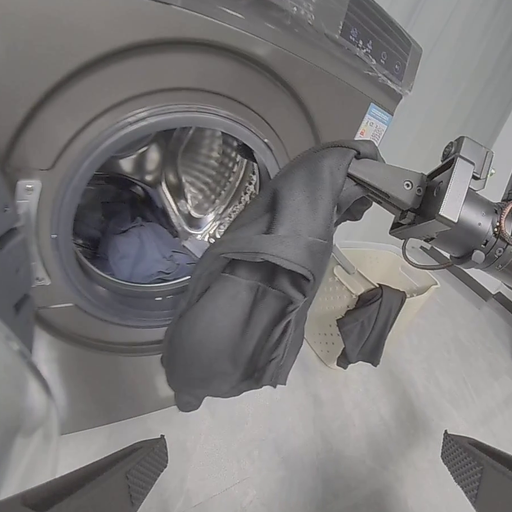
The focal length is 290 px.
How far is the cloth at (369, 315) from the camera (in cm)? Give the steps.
Actual span ~ 24.0 cm
Edges: (348, 366), (382, 285)
Span in the image = sqrt((382 - 348)**2 + (366 - 285)**2) = 88 px
Distance from the camera = focal length * actual span / span in the image = 290 * 24.0 / 88 = 79.1 cm
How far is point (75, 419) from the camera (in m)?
0.447
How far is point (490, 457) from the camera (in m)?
0.070
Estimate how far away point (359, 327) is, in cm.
74.3
